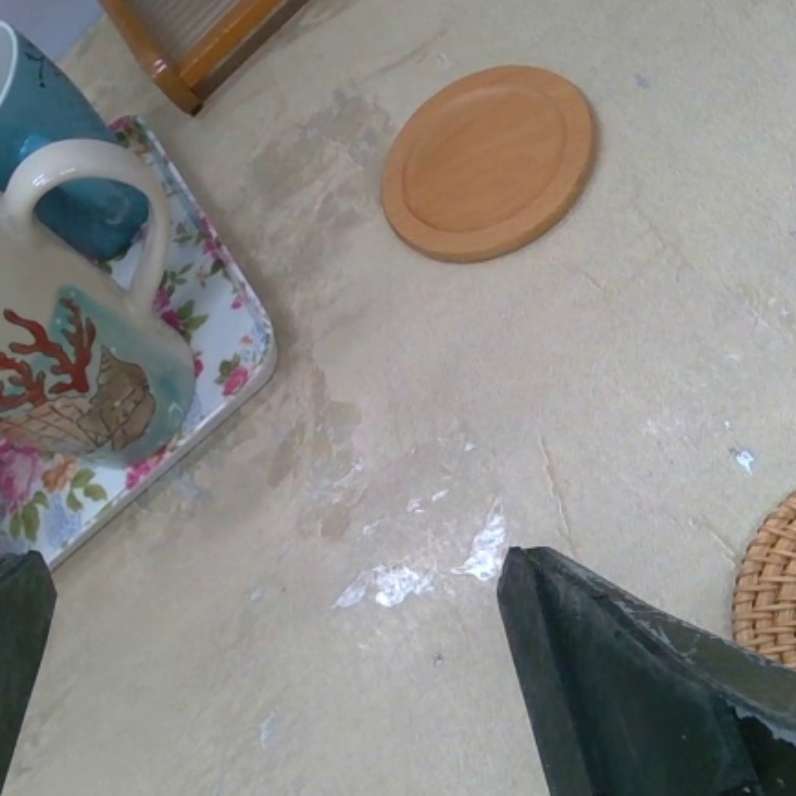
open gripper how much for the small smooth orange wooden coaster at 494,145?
about 8.8 centimeters

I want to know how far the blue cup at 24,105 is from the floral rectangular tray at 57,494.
about 17.9 centimeters

